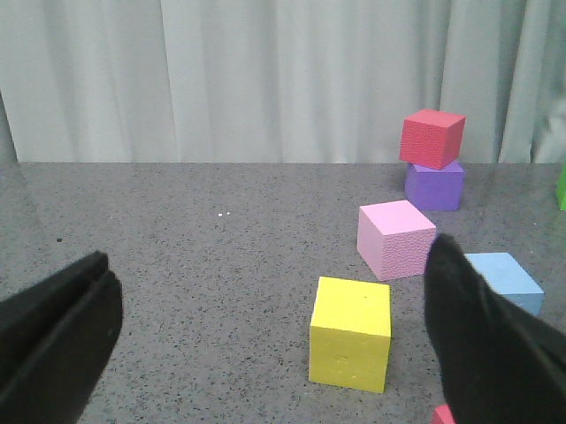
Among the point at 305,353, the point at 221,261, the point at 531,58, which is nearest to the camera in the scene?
the point at 305,353

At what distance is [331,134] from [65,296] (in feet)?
2.22

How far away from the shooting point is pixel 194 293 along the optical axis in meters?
0.45

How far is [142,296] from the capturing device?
452 millimetres

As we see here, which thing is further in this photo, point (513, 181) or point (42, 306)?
point (513, 181)

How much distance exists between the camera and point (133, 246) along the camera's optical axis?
534 millimetres

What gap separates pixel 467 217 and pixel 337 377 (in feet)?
1.08

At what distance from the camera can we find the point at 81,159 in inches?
30.35

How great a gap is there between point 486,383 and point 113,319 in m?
0.07

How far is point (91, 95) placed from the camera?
718 mm

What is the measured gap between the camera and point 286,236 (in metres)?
0.55

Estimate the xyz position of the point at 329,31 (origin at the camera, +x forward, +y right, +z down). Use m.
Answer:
(0.657, 0.069, -0.243)

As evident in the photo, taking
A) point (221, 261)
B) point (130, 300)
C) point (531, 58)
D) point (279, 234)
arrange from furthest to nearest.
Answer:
1. point (531, 58)
2. point (279, 234)
3. point (221, 261)
4. point (130, 300)

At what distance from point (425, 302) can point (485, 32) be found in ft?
2.14

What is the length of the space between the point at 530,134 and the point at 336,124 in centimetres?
31.8

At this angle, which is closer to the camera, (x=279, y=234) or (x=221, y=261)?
(x=221, y=261)

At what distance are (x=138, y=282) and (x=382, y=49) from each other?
0.48m

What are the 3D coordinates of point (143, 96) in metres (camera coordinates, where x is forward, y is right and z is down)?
(0.710, -0.228, -0.156)

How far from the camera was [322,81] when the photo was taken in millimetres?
693

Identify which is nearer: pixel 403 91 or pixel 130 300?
pixel 130 300

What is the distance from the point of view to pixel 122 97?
712 millimetres

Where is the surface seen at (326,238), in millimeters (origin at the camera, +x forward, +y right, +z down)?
(539, 54, 58)

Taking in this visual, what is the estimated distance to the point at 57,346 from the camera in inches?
2.82
